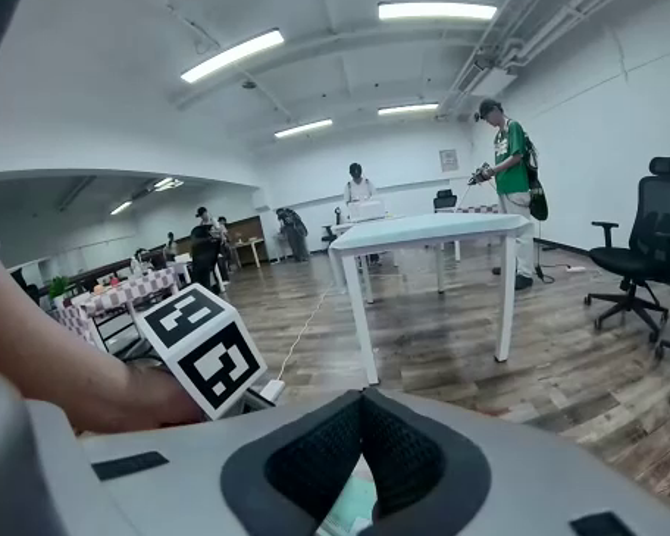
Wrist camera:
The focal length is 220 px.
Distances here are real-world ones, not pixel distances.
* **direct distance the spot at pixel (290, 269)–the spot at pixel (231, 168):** 2.63 metres
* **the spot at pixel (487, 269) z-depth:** 2.29 metres
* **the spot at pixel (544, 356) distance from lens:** 0.82 metres
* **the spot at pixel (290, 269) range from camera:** 4.66 metres
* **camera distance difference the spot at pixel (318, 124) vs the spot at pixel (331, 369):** 2.95 metres
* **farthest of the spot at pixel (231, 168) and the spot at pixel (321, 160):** the spot at pixel (321, 160)
